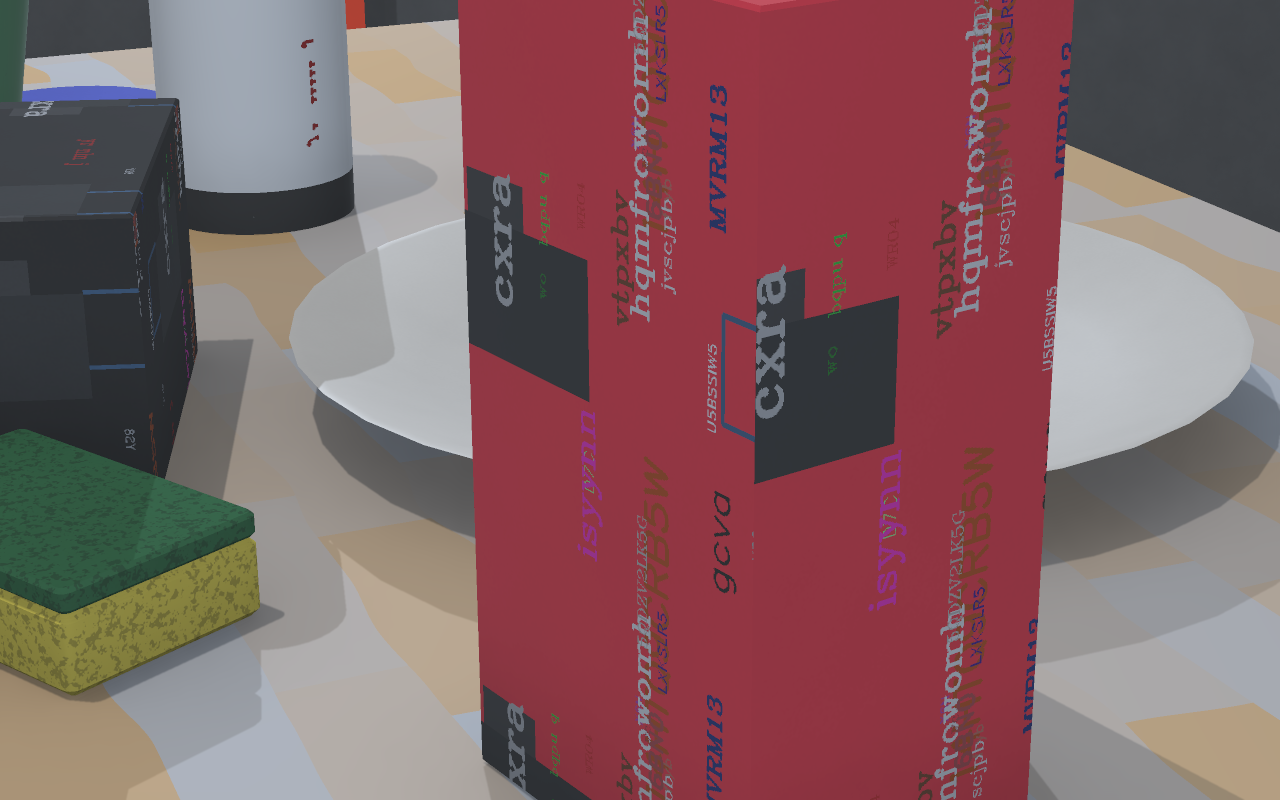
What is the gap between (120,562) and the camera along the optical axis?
20.27 inches

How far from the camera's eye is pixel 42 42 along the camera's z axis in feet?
11.936

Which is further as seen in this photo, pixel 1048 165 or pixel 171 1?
pixel 171 1

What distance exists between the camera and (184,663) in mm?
527

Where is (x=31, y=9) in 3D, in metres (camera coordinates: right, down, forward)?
(-0.917, -0.588, 3.623)

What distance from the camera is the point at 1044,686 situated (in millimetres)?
514

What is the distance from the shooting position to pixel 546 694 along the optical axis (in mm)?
457

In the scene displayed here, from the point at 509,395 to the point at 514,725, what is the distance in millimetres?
69

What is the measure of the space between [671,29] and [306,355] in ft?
0.943

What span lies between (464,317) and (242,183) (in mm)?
146

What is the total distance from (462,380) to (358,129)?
12.66 inches

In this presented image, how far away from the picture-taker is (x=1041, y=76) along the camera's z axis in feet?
1.311

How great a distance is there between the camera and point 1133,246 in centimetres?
73.6

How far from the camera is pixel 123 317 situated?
0.586 m

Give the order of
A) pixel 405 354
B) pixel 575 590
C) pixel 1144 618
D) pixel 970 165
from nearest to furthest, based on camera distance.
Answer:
pixel 970 165
pixel 575 590
pixel 1144 618
pixel 405 354

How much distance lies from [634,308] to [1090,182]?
0.519 m

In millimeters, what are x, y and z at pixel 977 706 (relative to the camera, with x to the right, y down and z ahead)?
(61, 56, 436)

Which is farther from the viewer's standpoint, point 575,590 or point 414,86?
point 414,86

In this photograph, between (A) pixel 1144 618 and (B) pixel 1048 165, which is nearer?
(B) pixel 1048 165

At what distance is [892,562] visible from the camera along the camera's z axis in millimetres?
412

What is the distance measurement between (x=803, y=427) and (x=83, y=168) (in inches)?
11.46

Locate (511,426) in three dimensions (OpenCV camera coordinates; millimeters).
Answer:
(-24, 5, 447)

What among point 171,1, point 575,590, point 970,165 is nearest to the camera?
point 970,165
